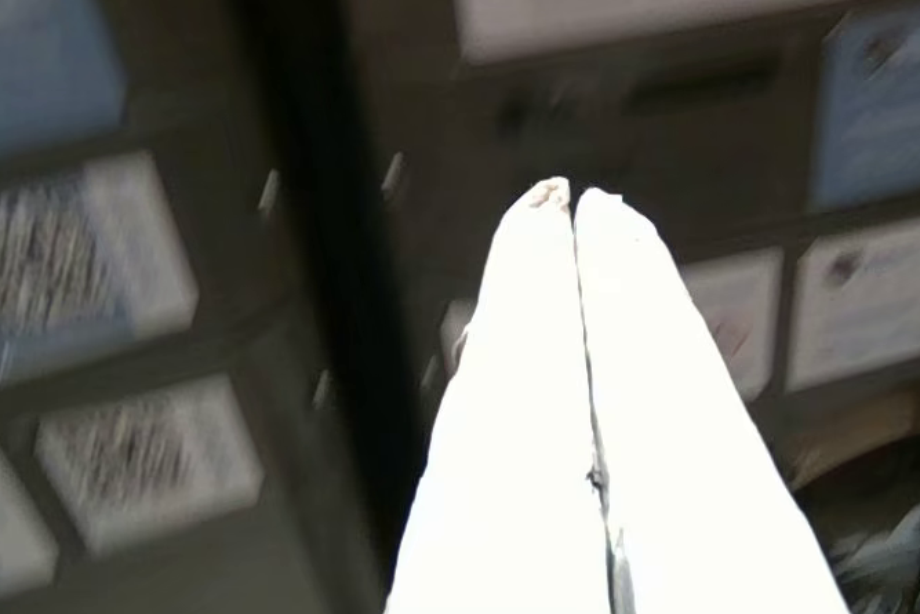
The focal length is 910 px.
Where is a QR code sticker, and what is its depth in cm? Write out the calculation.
Pixel: (148, 458)
Endpoints: (57, 489), (247, 432)
Apparent span = √((247 − 57)² + (489 − 432)²) = 198 px
Physical span ≈ 10.4 cm
Depth = focal length × physical span / apparent span = 910 × 10.4 / 198 = 47.8 cm
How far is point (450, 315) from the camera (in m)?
0.506
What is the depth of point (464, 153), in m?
0.440
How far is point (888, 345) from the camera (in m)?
0.580
